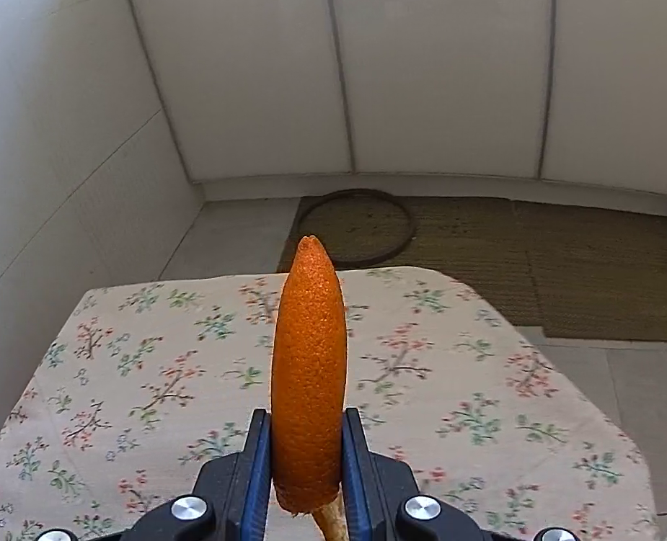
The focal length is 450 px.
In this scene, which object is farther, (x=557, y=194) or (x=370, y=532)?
(x=557, y=194)

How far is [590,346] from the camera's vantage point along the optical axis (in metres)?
0.656

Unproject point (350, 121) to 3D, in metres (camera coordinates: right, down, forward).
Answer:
(0.038, -0.304, 0.872)

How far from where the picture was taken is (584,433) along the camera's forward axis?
300 mm

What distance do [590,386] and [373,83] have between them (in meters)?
0.659

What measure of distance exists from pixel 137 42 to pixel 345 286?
734mm

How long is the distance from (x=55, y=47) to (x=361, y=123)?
1.955ft

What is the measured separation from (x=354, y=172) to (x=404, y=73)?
0.259m

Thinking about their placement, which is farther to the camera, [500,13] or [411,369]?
[500,13]

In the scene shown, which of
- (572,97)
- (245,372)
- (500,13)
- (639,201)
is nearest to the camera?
(245,372)

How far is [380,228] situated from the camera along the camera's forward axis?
937 millimetres

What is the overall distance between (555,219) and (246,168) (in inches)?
27.77

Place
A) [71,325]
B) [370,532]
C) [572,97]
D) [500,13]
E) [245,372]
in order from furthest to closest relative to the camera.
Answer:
1. [572,97]
2. [500,13]
3. [71,325]
4. [245,372]
5. [370,532]

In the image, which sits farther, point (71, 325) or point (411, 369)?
point (71, 325)

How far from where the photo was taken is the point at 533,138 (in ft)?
2.688

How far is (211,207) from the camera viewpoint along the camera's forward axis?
110.1 cm

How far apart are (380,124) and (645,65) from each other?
574 mm

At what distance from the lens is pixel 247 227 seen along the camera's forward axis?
1.010 m

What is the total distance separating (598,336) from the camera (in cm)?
66.9

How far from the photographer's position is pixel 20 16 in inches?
18.62

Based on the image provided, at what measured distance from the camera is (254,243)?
96.2cm

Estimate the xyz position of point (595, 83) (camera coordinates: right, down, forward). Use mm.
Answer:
(510, -374, 704)

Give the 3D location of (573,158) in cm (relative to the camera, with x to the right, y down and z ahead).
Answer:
(50.8, -24.7, 82.5)
